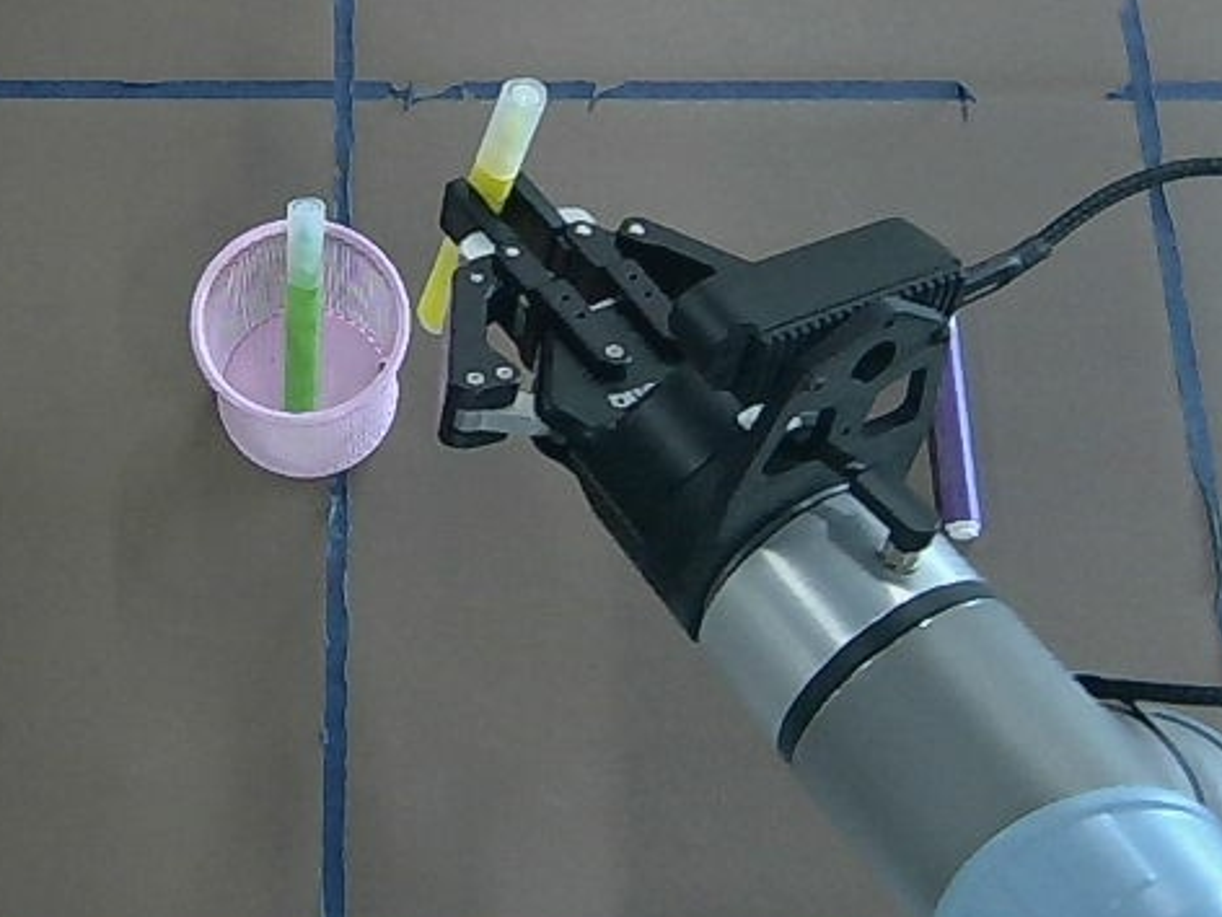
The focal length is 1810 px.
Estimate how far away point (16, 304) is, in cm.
85.8
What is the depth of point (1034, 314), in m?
0.858
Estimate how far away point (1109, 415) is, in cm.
84.5
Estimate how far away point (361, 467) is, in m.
0.827
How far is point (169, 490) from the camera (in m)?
0.824
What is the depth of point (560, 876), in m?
0.765
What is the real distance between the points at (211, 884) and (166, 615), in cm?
11.7
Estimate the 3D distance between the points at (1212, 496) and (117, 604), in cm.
49.9
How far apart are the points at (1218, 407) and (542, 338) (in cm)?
42.8
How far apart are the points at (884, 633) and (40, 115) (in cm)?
54.1
